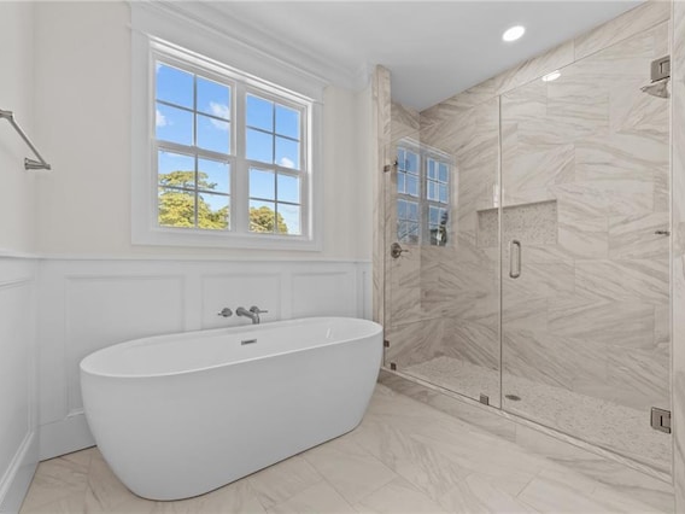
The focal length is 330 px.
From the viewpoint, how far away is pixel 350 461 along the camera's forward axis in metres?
1.59

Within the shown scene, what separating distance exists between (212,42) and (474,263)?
2465 mm

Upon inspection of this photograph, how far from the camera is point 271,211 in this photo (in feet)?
8.39

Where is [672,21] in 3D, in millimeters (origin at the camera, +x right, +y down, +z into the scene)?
(1282, -917, 1262)

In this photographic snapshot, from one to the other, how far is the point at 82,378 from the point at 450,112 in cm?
318

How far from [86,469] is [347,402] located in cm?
127

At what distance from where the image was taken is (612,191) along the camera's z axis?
2138 millimetres

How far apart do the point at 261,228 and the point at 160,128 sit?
0.91 meters

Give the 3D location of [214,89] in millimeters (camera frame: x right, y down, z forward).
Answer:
(-904, -1175, 2292)

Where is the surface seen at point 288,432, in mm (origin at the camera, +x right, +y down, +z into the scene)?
(-259, 844, 1569)

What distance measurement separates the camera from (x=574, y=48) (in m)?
2.37

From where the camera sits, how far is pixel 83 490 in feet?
4.53

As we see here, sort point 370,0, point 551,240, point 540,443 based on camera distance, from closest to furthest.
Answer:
1. point 540,443
2. point 370,0
3. point 551,240

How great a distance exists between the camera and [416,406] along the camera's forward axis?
7.27 ft

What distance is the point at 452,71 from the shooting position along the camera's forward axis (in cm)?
280

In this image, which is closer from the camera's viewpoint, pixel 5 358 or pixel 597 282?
pixel 5 358

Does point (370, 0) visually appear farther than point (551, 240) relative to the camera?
No

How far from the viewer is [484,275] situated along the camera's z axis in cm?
254

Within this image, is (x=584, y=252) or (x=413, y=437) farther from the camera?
(x=584, y=252)

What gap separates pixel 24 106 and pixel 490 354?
3.07m

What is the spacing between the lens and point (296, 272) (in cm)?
251

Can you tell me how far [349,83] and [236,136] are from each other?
1140 mm

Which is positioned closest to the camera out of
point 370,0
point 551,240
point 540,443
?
point 540,443
